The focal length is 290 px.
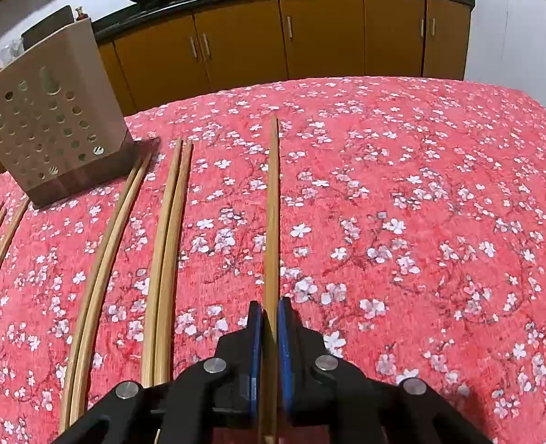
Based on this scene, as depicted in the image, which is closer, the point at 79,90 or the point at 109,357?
the point at 109,357

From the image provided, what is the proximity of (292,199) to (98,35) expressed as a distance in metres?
1.352

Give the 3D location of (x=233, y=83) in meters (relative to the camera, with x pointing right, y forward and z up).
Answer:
(-0.189, 1.251, 0.670)

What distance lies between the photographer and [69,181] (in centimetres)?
21.7

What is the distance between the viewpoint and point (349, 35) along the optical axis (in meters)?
1.154

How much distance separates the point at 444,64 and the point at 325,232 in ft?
5.860

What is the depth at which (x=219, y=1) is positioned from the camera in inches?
37.25

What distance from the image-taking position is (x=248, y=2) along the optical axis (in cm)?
97.6

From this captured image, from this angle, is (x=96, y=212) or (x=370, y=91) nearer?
(x=96, y=212)

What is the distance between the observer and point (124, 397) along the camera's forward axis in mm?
59

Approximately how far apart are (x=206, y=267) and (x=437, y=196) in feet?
0.505

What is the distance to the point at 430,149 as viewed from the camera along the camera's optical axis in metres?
0.210

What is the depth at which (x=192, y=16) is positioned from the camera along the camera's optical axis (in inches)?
38.24

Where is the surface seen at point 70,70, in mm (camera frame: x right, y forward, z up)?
(-149, 150, 115)

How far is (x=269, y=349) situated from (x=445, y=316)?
0.283 feet

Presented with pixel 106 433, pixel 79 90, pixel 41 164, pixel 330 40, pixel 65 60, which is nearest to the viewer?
pixel 106 433

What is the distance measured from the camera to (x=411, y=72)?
133.1 cm

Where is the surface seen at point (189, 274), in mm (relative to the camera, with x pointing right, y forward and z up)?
(-46, 150, -28)

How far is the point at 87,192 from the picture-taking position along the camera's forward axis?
222mm

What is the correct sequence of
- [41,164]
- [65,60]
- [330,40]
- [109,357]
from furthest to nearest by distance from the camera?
[330,40] > [41,164] > [65,60] > [109,357]

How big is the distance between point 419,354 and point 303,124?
0.687 ft

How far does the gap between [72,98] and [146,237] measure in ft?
0.432

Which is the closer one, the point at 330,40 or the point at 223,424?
the point at 223,424
